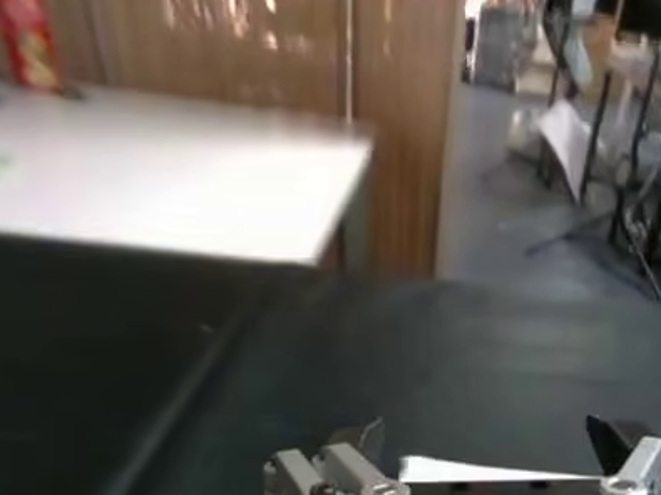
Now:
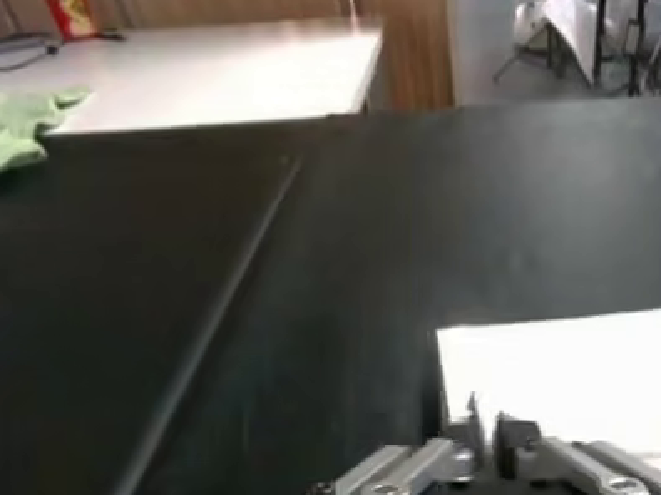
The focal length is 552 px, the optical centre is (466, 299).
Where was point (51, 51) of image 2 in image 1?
out of view
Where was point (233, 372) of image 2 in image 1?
out of view
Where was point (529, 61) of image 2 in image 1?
[520, 167]
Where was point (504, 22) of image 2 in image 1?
[501, 125]
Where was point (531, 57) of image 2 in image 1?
[522, 164]
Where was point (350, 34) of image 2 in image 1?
[341, 142]
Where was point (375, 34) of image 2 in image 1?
[364, 149]
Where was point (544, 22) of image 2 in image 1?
[539, 134]
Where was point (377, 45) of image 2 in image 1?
[362, 165]
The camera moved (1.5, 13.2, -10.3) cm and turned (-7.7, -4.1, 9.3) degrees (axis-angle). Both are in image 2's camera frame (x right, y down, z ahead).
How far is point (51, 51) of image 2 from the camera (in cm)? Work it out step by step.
Same point in image 1: out of view, so can't triangulate
Depth ≈ 94.9 cm
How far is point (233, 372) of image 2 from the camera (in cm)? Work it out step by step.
Same point in image 1: out of view, so can't triangulate
Depth ≈ 30.7 cm
